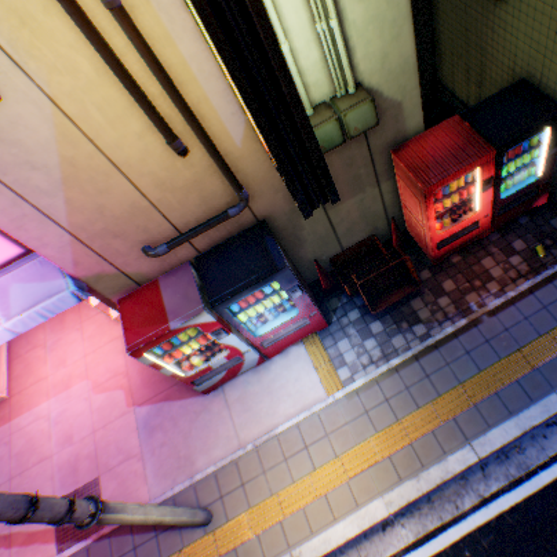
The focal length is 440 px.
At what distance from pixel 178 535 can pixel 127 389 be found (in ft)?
8.39

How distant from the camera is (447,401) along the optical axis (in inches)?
243

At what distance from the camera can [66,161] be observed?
472 centimetres

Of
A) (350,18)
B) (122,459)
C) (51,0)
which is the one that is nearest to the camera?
(51,0)

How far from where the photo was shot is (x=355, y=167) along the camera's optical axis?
6113 millimetres

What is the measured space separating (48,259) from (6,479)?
4.75 meters

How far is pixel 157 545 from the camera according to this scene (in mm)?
6857

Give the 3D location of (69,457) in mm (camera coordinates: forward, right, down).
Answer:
(8084, -3306, 2862)

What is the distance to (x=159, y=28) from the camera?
13.0 feet

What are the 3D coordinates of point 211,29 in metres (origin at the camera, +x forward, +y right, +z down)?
(2.55, -0.38, -1.46)

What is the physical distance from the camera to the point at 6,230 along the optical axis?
513cm

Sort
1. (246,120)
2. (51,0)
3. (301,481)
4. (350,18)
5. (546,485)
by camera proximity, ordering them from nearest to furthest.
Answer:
(51,0)
(350,18)
(246,120)
(546,485)
(301,481)

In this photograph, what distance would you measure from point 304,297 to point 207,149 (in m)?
2.56

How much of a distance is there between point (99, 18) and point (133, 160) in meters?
1.46

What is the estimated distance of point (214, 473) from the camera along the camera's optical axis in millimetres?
7021

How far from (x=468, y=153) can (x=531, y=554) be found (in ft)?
16.6

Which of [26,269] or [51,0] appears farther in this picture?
[26,269]

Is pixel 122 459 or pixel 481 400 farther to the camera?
pixel 122 459

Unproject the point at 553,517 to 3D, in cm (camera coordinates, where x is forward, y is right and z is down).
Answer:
(531, 345, 298)

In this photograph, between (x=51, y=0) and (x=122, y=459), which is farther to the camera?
(x=122, y=459)

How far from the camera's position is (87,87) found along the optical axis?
4.21 metres

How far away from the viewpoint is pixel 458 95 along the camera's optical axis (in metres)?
8.06

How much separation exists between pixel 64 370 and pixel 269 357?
13.4ft
